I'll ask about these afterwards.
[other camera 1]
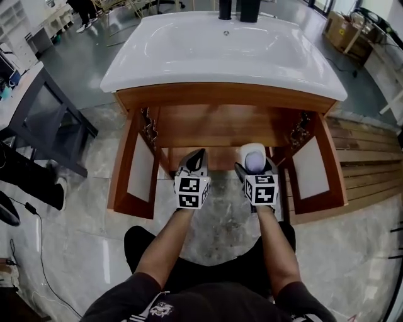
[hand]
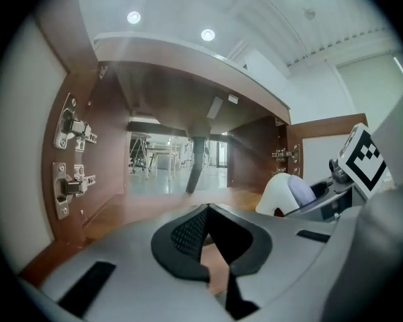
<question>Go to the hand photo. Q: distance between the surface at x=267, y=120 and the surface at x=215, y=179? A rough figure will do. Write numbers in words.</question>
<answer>One hundred twenty-nine centimetres.</answer>
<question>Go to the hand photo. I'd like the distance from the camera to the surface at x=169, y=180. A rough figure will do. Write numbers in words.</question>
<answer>One hundred thirty-one centimetres.</answer>
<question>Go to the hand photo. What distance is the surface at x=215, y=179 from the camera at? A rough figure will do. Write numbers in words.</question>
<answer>One hundred fifty-six centimetres.</answer>
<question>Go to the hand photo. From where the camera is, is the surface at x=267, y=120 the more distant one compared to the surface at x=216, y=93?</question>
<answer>Yes.</answer>
